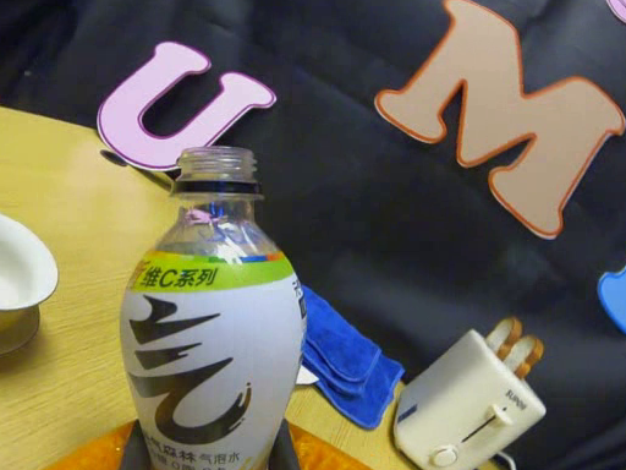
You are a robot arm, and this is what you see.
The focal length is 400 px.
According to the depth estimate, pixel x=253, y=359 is 9 cm from the camera.
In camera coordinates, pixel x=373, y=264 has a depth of 66 cm.
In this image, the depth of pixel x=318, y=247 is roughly 69 cm.
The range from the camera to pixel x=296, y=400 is 38 cm.
